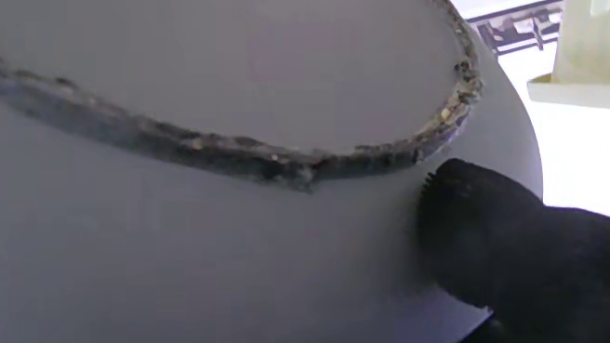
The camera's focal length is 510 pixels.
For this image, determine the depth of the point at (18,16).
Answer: Estimated at 9.1 cm.
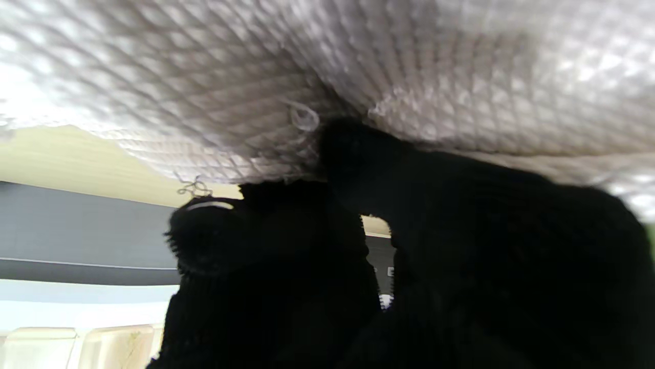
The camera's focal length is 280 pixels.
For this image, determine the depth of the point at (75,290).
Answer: Estimated at 47.9 cm.
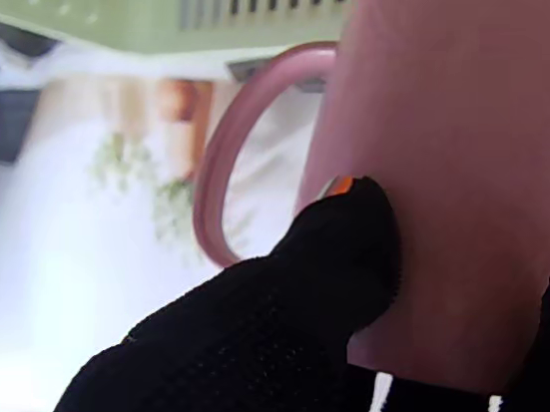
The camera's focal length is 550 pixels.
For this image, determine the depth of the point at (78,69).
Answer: Estimated at 91.4 cm.
